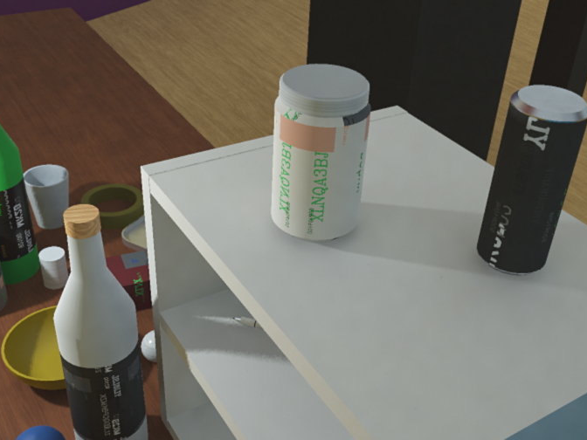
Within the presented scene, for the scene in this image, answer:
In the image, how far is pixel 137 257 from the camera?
1008 millimetres

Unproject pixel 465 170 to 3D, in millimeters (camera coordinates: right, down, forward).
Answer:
(160, -46, 673)

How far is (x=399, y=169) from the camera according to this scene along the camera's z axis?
66.8 cm

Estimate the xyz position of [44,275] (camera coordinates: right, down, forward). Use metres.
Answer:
(-0.343, 0.076, 1.010)

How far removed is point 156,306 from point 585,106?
1.457 feet

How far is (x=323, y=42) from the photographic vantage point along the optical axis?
2763 millimetres

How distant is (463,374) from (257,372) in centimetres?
25.6

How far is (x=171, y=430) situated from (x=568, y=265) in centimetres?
47.5

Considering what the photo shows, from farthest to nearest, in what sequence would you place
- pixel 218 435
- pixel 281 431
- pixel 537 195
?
pixel 218 435
pixel 281 431
pixel 537 195

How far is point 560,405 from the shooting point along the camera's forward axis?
437 millimetres

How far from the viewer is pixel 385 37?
2430mm

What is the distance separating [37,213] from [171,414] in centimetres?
45.7

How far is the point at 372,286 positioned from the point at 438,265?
60mm

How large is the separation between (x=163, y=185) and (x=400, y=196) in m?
0.204

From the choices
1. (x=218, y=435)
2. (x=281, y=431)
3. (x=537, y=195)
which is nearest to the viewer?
(x=537, y=195)

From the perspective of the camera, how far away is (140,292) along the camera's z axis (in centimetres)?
97.2

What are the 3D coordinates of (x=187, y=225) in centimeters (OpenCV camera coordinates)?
(-8.5, 0.5, 58.8)

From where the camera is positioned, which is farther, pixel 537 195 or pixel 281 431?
pixel 281 431

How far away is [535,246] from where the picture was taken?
0.524 m

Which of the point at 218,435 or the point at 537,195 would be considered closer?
the point at 537,195

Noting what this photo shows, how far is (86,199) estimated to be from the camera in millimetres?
1168

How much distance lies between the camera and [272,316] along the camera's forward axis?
1.618 feet
